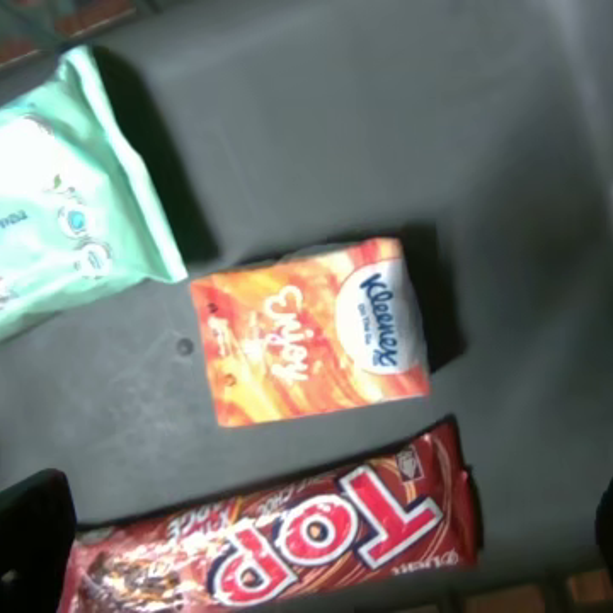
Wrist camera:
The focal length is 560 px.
the orange packet at (x=310, y=320) width estimate: 0.051 m
the orange packet at (x=310, y=320) len: 0.073 m
